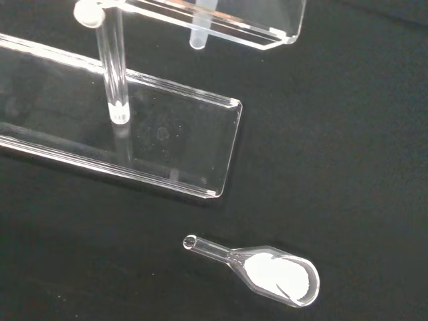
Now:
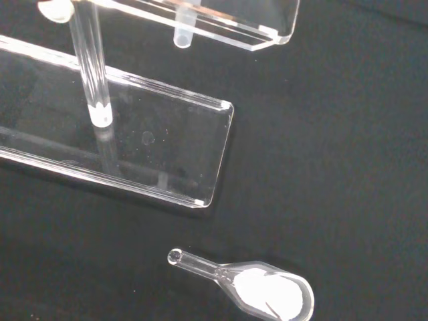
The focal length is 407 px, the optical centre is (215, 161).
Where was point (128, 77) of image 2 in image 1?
[142, 77]
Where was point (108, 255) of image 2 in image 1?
[128, 241]
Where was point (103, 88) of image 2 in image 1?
[123, 88]
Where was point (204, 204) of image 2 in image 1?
[216, 195]
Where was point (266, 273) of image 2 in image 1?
[274, 256]
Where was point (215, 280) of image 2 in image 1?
[227, 263]
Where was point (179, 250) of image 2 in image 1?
[194, 236]
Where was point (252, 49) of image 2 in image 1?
[263, 48]
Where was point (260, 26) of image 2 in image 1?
[270, 28]
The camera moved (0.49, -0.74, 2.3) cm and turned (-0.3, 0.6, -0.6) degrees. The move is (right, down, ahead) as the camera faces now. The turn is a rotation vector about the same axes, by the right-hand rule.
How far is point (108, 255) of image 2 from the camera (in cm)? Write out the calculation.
Match in image 1: (128, 241)
Lens distortion: small
Without the rotation = (128, 241) rotated by (0.3, -0.6, 0.6) degrees = (123, 238)
Parallax in y = 238 - 255 = -17 px
Pixels from centre = 238 - 161 = 77 px
Depth = (focal length * move down - pixels from centre * move ahead) / parallax = (407 * (-0.74) - 77 * 2.3) / (-17) = (-301.18 - 177.1) / (-17) = -478.28 / (-17) = 28.1 cm
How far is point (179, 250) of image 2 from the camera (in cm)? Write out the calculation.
Match in image 1: (194, 236)
Lens distortion: small
Without the rotation = (194, 236) rotated by (0.3, -0.6, 0.6) degrees = (189, 234)
Parallax in y = 234 - 250 = -16 px
Pixels from centre = 234 - 161 = 73 px
Depth = (focal length * move down - pixels from centre * move ahead) / parallax = (407 * (-0.74) - 73 * 2.3) / (-16) = (-301.18 - 167.9) / (-16) = -469.08 / (-16) = 29.3 cm
